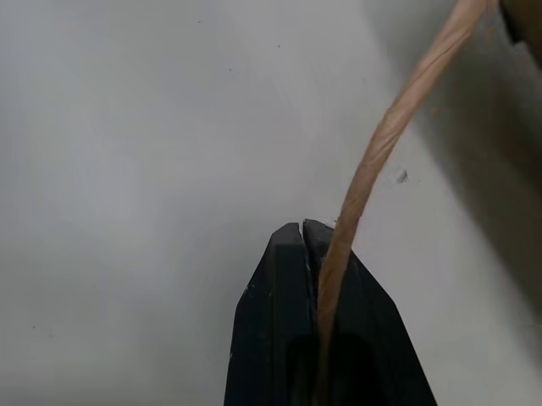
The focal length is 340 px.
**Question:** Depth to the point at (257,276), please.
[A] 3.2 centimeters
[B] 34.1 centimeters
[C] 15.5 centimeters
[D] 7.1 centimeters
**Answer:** D

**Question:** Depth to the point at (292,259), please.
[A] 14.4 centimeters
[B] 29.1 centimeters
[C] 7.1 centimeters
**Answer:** C

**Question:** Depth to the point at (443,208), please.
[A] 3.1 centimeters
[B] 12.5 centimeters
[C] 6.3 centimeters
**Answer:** B

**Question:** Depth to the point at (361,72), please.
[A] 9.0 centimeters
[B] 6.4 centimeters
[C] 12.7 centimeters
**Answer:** C

